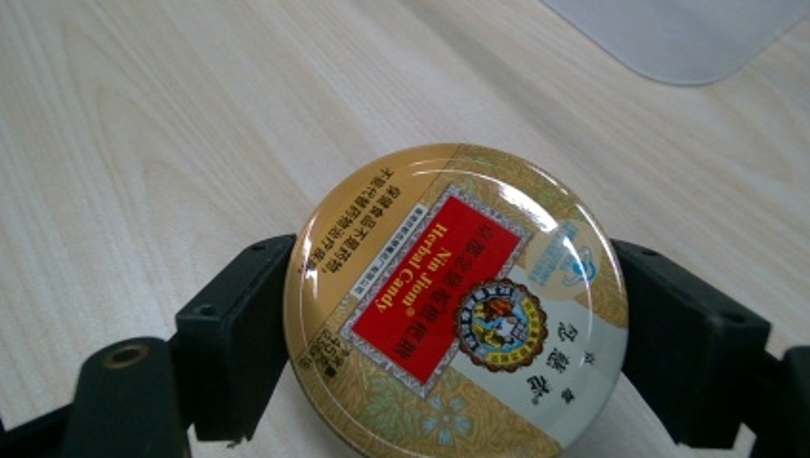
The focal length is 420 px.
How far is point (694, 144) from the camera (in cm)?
14.6
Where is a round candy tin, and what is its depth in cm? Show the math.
Position in the image: (457, 304)
Endpoints: (285, 300), (625, 300)
Size in the image = 625 - 285 = 340 px
Real size ≈ 6.0 cm
Distance from the camera = focal length × real size / size in the image = 420 × 6.0 / 340 = 7.4 cm
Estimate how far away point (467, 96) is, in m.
0.16
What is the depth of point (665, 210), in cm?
13.7
